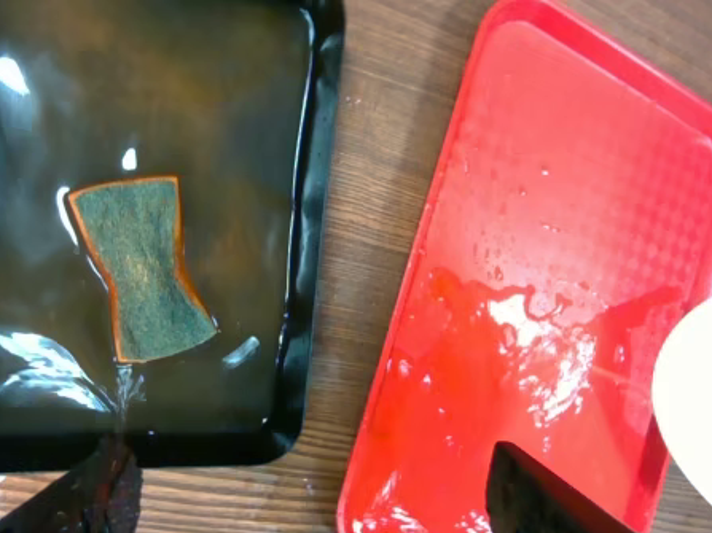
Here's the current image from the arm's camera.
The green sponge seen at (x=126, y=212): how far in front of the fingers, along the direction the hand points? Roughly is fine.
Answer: 17 centimeters.
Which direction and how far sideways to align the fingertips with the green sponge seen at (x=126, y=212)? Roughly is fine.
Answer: 9 centimeters left.
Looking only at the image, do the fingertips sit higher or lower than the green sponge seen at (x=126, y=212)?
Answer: Lower.
